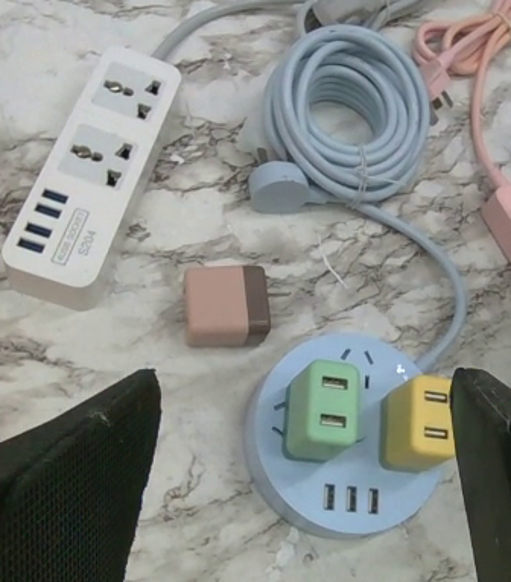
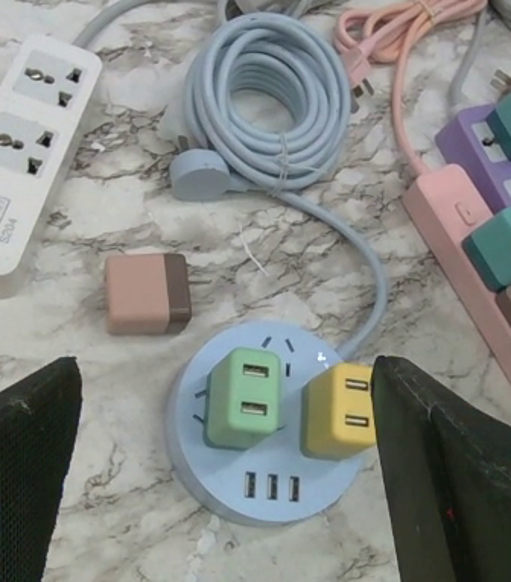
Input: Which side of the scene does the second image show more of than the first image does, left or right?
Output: Right.
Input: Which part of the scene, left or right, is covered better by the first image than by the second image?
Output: Left.
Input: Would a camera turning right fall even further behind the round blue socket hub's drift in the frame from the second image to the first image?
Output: No.
